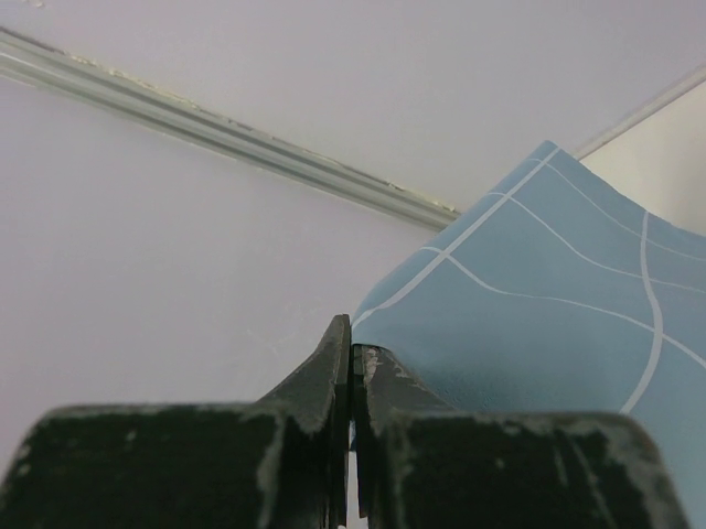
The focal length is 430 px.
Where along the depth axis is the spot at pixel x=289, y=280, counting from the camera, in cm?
53.1 centimetres.
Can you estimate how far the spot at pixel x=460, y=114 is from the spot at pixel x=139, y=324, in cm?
43.2 centimetres.
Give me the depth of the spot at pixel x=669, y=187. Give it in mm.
472 millimetres.
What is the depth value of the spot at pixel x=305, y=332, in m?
0.516 metres.
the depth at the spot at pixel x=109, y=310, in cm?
41.6 centimetres.
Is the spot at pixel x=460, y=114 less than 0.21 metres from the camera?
No.
